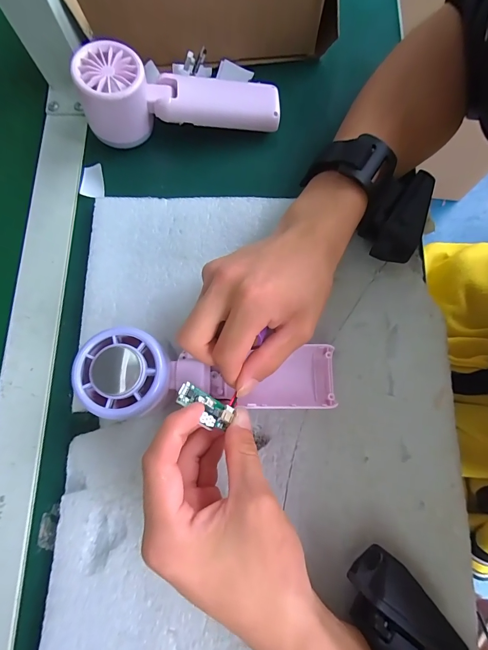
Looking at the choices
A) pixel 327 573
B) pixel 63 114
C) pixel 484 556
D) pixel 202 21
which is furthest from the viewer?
pixel 484 556

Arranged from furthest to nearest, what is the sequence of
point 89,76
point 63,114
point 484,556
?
point 484,556 > point 63,114 > point 89,76

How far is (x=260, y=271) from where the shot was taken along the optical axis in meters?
0.194

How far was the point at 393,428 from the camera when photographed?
0.809ft

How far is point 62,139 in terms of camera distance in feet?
1.029

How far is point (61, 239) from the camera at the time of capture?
0.291 m

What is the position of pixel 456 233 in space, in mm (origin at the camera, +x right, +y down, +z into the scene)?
(663, -284, 1049)

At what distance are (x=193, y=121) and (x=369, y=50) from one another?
0.614 feet

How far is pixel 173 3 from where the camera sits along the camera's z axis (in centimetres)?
26.7

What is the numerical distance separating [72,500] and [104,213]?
8.73 inches

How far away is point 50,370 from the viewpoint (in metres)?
0.269

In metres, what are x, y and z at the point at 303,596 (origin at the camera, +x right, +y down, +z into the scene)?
(0.029, 0.131, 0.162)

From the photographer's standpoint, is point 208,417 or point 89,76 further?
point 89,76

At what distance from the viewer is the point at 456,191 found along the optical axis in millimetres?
1055

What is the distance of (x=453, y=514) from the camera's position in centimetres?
23.3

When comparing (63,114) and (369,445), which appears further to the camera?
(63,114)

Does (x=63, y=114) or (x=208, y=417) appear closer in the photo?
(x=208, y=417)

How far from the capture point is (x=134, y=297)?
0.882ft

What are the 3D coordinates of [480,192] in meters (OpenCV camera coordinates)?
(0.765, -0.429, 1.090)

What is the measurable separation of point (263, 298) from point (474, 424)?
308 millimetres

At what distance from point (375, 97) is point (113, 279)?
240 mm

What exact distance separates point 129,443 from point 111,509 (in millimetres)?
46

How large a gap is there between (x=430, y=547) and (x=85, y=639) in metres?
0.234
